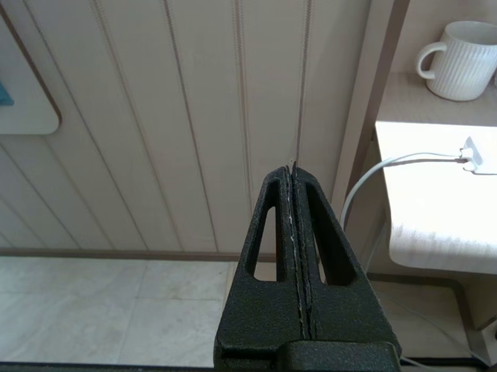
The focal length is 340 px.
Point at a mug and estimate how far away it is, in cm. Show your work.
Position in the image: (472, 47)
Endpoints: (439, 95), (478, 22)
Size in the image = √((478 − 439)² + (95 − 22)²) = 83 px
Real size ≈ 12.0 cm
Depth = focal length × real size / size in the image = 340 × 12.0 / 83 = 49.2 cm
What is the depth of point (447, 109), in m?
0.50
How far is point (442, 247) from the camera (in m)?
0.38
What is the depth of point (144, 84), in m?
0.65
